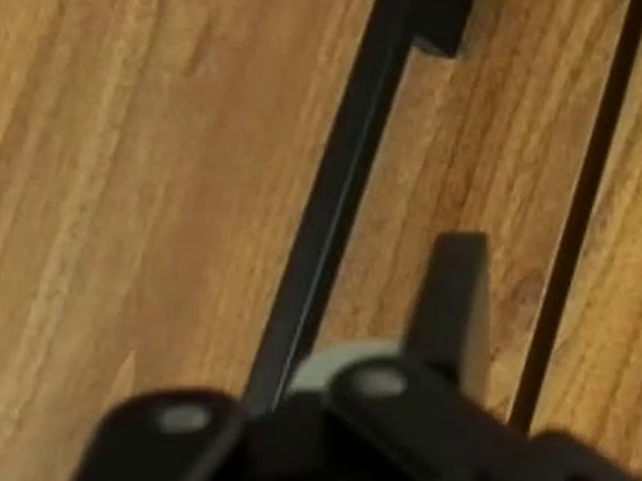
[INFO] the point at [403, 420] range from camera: 11.2 cm
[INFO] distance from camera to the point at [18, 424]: 35.7 cm
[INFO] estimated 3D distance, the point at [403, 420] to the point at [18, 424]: 26.5 cm
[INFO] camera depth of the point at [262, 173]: 33.1 cm
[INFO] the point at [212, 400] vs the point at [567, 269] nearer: The point at [212, 400]
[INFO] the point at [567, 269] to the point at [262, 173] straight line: 9.9 cm
